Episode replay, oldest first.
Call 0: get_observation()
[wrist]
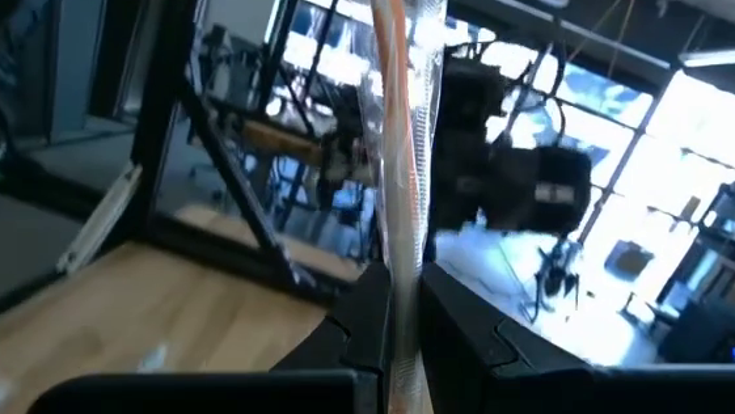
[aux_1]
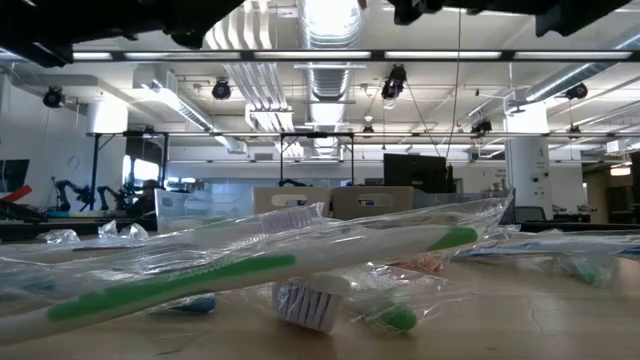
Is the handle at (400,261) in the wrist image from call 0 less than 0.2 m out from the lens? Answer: Yes
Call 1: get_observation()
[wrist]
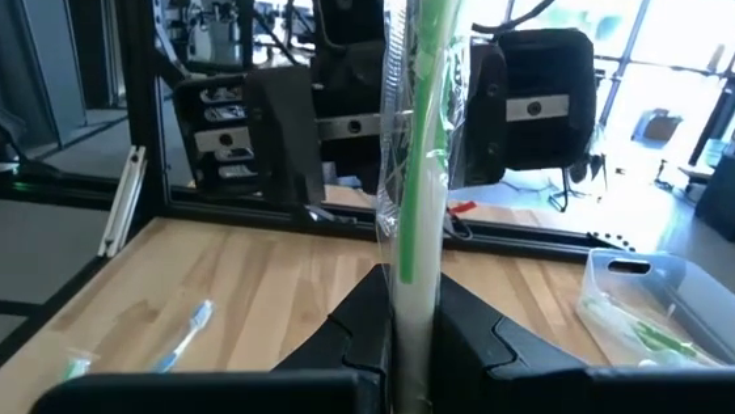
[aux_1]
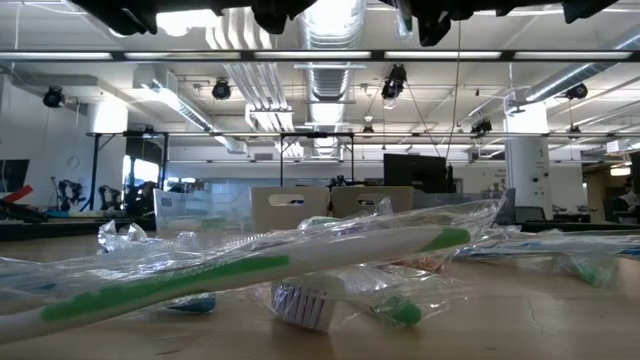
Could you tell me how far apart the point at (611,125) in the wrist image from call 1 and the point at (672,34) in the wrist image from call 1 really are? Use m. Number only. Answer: 0.84
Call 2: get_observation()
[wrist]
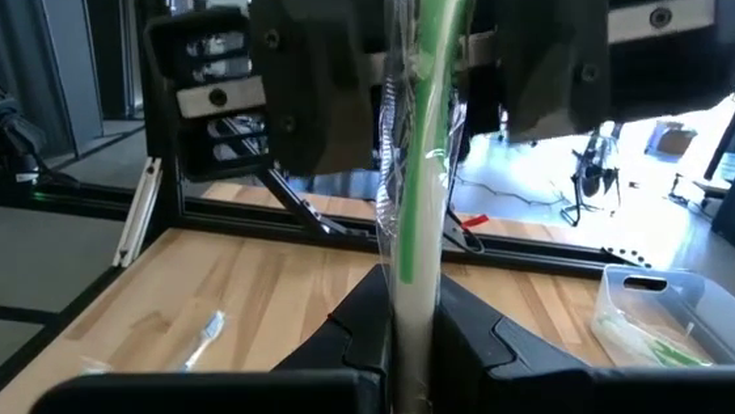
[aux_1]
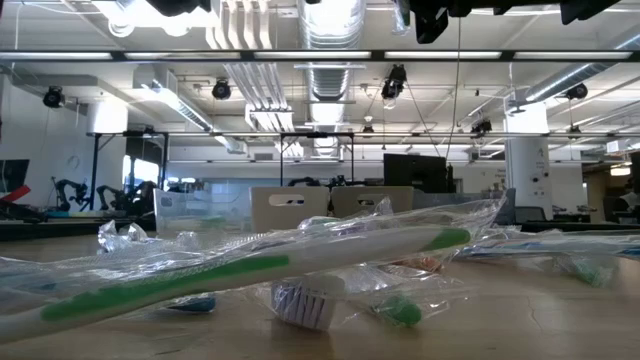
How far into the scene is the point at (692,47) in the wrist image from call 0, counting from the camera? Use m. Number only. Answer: 3.42
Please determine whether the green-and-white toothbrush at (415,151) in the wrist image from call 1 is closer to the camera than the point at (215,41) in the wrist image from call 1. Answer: Yes
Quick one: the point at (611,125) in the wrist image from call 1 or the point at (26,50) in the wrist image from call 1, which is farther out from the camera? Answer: point at (611,125) in the wrist image from call 1
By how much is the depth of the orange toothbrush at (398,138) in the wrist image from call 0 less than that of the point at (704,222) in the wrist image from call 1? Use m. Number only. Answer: 2.95
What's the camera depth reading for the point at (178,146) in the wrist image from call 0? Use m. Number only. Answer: 0.57
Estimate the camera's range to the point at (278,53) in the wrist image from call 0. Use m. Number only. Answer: 2.26
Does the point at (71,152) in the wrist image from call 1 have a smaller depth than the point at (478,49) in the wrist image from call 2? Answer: No
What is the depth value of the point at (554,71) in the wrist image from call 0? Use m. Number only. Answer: 3.52
